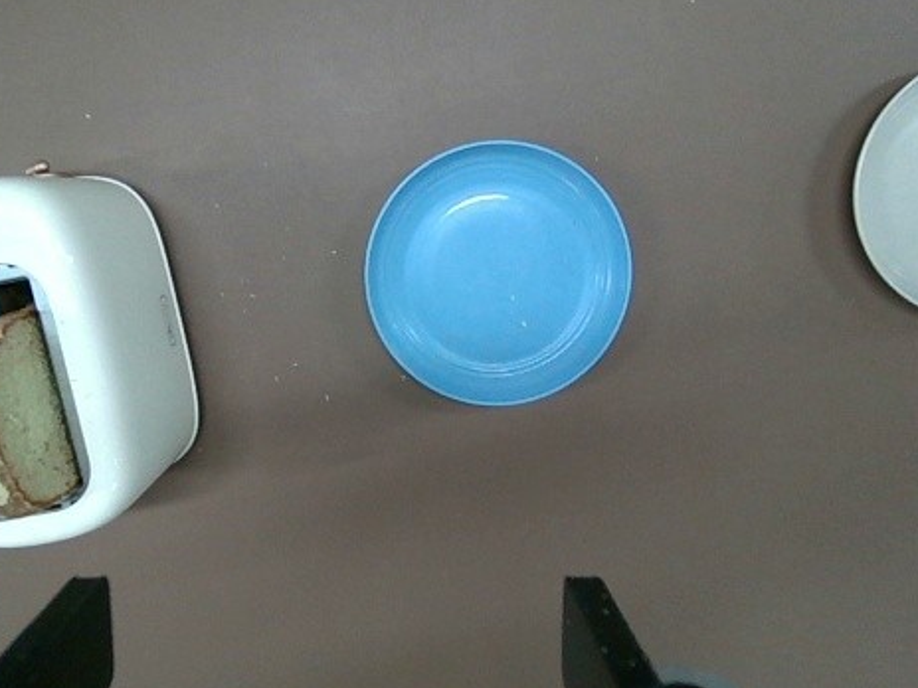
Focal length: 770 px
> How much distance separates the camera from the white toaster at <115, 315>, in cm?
47.5 centimeters.
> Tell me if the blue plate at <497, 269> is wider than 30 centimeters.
No.
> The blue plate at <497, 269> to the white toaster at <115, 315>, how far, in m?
0.280 meters.
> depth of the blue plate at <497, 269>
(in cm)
59.0 centimeters.
